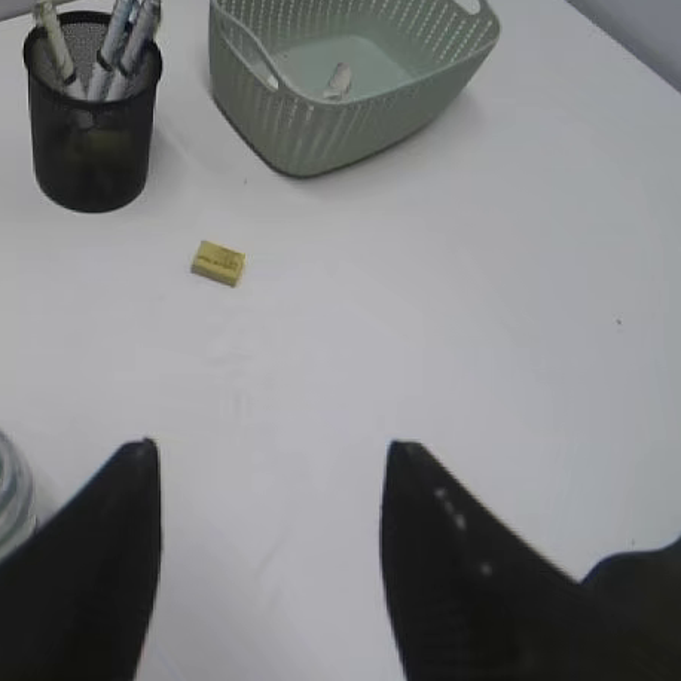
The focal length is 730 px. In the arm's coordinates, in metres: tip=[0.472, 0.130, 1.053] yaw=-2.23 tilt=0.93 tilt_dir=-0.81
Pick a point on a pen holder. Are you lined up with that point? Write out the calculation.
Pen holder: pixel (91, 144)
Spot straight below the gripper: (141, 665)
Gap right in the picture ≈ -0.060 m
Gap up in the picture ≈ 0.281 m
Picture right, in the arm's axes = (cos(yaw), sin(yaw)) = (cos(-2.23), sin(-2.23)) = (-0.612, -0.790)
Picture up, in the arm's axes = (-sin(yaw), cos(yaw)) = (0.790, -0.612)
Move = gap right × picture right + gap up × picture up = -0.060 × (-0.612, -0.790) + 0.281 × (0.790, -0.612) = (0.259, -0.125) m
Target = tip + move = (0.472, 0.130) + (0.259, -0.125) = (0.731, 0.005) m
Length of the move = √(0.259² + (-0.125)²) = 0.288 m
Lined up (within 0.02 m)? 0.288 ≥ 0.02, so no
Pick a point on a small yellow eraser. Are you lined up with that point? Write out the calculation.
Small yellow eraser: pixel (216, 263)
Spot straight below the gripper: (141, 665)
Gap right in the picture ≈ 0.027 m
Gap up in the picture ≈ 0.237 m
Picture right, in the arm's axes = (cos(yaw), sin(yaw)) = (cos(-2.23), sin(-2.23)) = (-0.612, -0.790)
Picture up, in the arm's axes = (-sin(yaw), cos(yaw)) = (0.790, -0.612)
Move = gap right × picture right + gap up × picture up = 0.027 × (-0.612, -0.790) + 0.237 × (0.790, -0.612) = (0.171, -0.166) m
Target = tip + move = (0.472, 0.130) + (0.171, -0.166) = (0.643, -0.036) m
Length of the move = √(0.171² + (-0.166)²) = 0.238 m
Lined up (within 0.02 m)? 0.238 ≥ 0.02, so no
